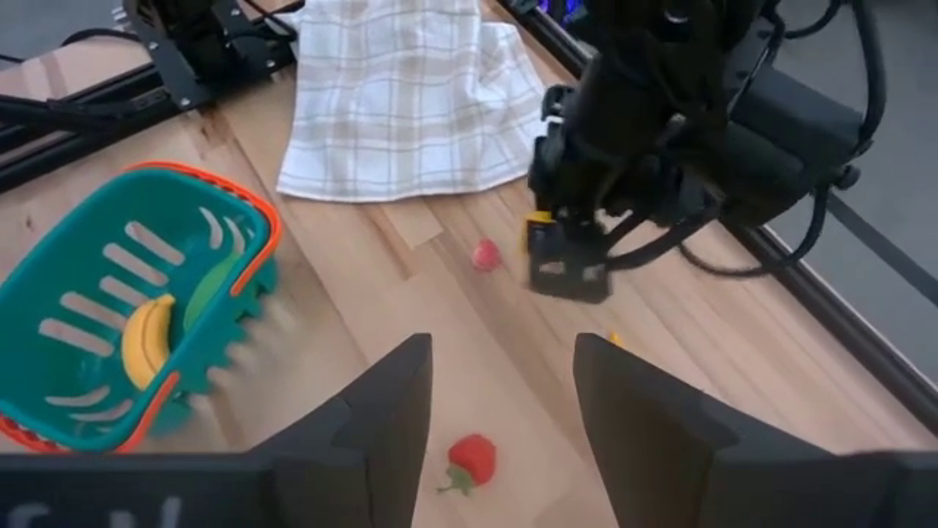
Only counting the approach direction, the banana at pixel x=144, y=342 is forward of the fingertip plane by 27 centimeters.
To be level with the red strawberry at pixel x=471, y=471, the gripper must still advance 20 centimeters.
The lateral correction needed for the banana at pixel x=144, y=342 is to the left.
